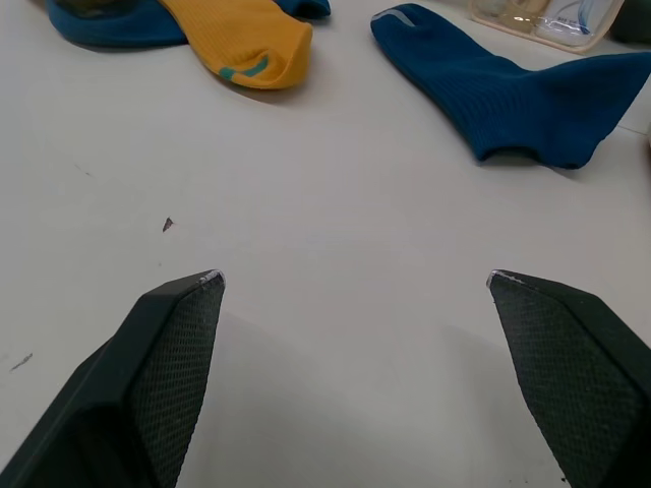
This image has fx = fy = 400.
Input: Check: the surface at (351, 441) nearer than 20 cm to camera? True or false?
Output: true
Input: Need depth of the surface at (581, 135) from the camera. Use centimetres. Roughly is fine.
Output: 20 cm
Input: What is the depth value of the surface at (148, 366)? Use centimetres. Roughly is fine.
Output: 6 cm
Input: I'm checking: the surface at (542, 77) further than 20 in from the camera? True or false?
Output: false
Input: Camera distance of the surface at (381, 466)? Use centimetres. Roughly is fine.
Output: 10 cm
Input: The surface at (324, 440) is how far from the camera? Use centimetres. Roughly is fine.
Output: 10 cm
